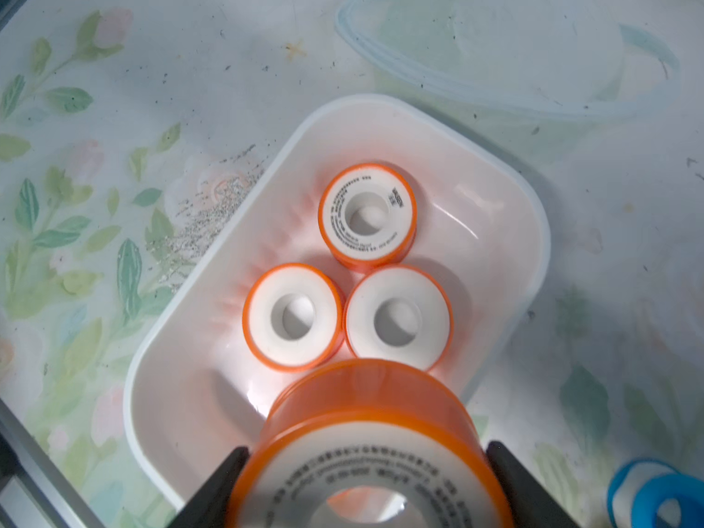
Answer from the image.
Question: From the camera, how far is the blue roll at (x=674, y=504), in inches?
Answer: Close to 7 in.

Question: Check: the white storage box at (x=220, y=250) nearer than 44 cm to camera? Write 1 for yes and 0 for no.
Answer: 1

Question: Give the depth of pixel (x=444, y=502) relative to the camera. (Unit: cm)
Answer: Looks like 7 cm.

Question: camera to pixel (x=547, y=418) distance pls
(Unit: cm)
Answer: Its depth is about 21 cm.

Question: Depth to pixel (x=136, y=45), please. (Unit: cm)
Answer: Around 32 cm.

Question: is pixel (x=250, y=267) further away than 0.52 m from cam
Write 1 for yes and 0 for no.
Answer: 0

